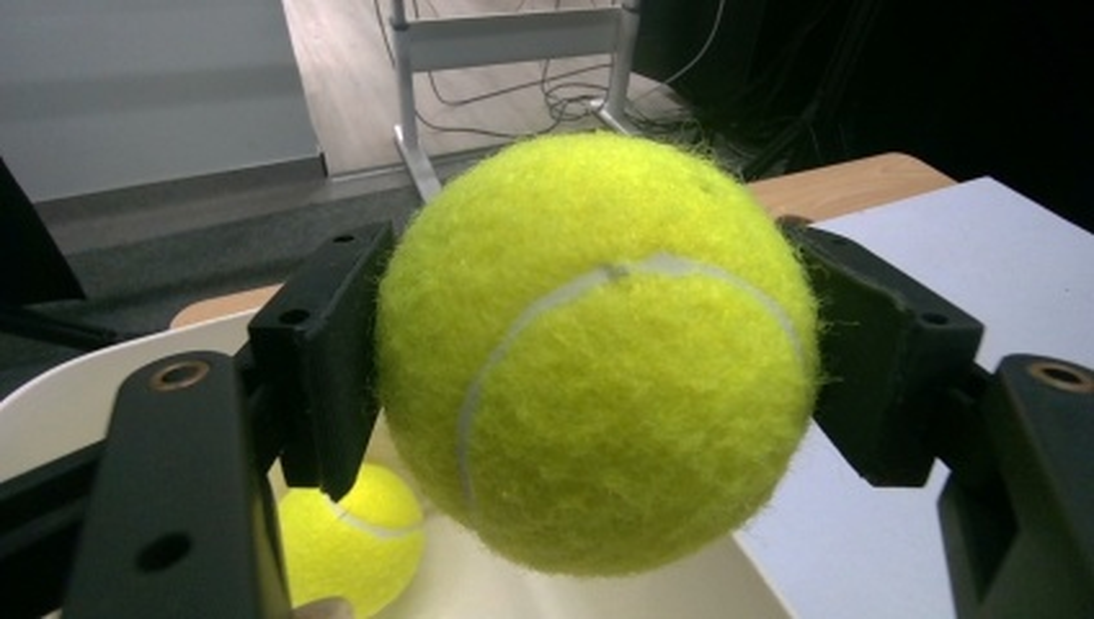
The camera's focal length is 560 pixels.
1. Please work out how wide the held ball is. Use a full sentence.
For the held ball, the width is 5.6 cm.
2. Estimate depth: the held ball. Use a full sentence.
The held ball has a depth from the camera of 5.5 cm.
3. What's the distance to the bin from the camera position? Use a full sentence.
The camera sees the bin at a depth of 18.0 cm.
